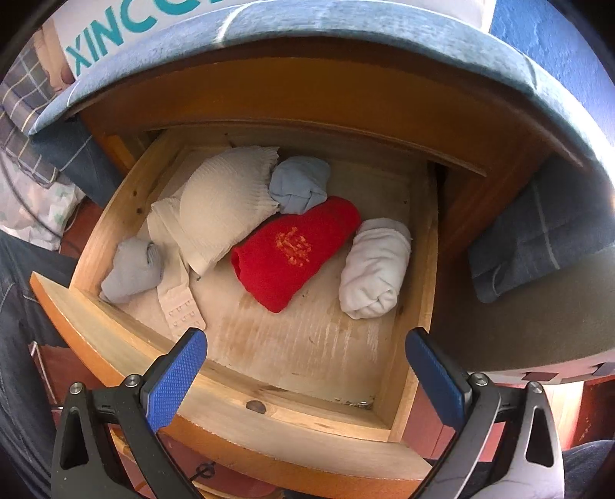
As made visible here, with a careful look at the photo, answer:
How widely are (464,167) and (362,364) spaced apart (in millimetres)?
178

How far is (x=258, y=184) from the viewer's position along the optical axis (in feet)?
0.714

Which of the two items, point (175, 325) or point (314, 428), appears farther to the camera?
point (175, 325)

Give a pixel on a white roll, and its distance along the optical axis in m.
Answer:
[374,268], 0.176 m

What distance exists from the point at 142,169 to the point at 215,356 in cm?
25.9

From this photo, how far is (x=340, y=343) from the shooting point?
204 mm

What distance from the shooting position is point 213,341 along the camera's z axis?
21.0 centimetres

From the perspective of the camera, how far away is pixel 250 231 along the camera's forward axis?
0.677 ft

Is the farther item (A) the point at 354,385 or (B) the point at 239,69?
(A) the point at 354,385

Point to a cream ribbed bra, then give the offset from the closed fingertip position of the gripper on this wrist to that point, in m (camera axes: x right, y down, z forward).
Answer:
[223,207], offset (-0.078, -0.087, 0.076)

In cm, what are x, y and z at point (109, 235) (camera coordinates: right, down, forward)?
(-24.7, -3.4, 22.1)

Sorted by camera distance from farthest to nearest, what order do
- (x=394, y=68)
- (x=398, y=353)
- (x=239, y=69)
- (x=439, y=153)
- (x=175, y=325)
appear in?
(x=175, y=325), (x=398, y=353), (x=439, y=153), (x=239, y=69), (x=394, y=68)

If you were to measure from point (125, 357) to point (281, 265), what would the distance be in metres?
0.151

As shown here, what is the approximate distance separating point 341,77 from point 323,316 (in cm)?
18.8

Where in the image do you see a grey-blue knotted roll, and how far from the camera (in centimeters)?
(300, 184), 20.8 centimeters

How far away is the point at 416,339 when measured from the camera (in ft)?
0.307

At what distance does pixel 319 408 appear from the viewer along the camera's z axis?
0.149 m

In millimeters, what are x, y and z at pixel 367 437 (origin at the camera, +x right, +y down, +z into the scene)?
(39, 112, 119)

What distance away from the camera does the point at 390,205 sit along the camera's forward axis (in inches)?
10.14

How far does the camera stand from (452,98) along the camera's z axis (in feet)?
0.263
